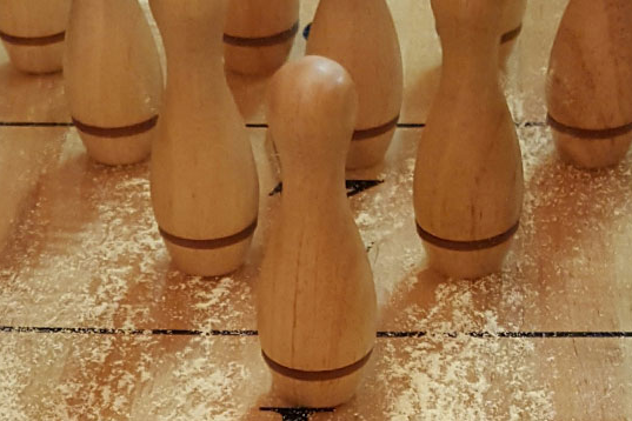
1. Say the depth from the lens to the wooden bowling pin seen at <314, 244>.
approximately 27.9 inches
